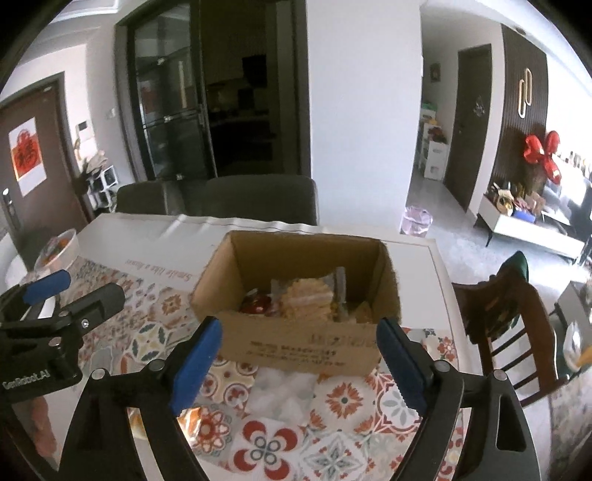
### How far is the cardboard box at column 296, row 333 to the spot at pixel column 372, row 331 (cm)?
7.7 cm

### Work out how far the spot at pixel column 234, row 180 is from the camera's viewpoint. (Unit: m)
0.654 m

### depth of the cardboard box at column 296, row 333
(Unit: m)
0.225 m

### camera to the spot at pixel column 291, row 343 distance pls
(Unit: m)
0.243 m

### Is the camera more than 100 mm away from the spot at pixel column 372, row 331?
yes

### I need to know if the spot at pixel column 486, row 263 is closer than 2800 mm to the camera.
yes

